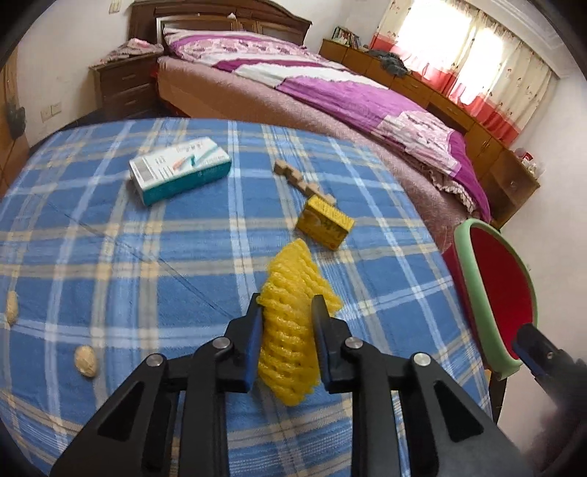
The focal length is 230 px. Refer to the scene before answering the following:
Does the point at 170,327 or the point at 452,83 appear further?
the point at 452,83

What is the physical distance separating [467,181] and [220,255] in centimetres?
72.2

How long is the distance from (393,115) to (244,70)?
0.698 metres

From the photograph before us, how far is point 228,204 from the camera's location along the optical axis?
0.608 ft

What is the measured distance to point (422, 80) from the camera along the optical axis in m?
2.061

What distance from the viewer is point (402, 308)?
6.70 inches

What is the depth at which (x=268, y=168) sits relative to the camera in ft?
0.759

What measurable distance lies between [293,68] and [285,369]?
1.409 meters

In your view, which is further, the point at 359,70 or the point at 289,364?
the point at 359,70

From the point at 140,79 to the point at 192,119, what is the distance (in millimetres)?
1366

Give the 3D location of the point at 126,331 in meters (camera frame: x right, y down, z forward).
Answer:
(-0.100, 0.054, 0.102)

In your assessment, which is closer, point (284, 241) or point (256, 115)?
point (284, 241)

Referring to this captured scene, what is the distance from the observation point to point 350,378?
0.213ft

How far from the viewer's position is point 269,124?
74.1cm

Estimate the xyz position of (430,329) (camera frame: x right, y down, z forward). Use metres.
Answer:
(0.126, 0.078, 0.164)

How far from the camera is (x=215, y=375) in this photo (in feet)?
0.201

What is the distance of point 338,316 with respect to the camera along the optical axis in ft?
0.492

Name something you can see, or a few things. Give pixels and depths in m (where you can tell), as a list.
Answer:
- curtained window (473, 48)
- white-and-teal box (180, 170): 0.167 m
